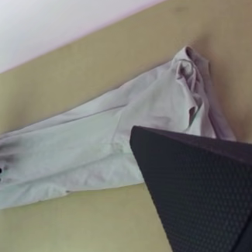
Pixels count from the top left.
Operator: Q: distance between the point at [64, 111] and the t-shirt at [89, 139]? Answer in centimeters.
Robot: approximately 11.1 centimetres
Operator: From the camera's point of view, how much farther is the t-shirt at [89, 139] than the point at [173, 77]? Answer in centimeters.
Robot: approximately 7.5 centimetres
Operator: The point at [64, 111] is how far from the camera? Answer in centimeters.
Robot: approximately 60.1 centimetres
Operator: what is distance of the point at [55, 246] to the camera
Answer in centimeters.
Robot: approximately 51.9 centimetres
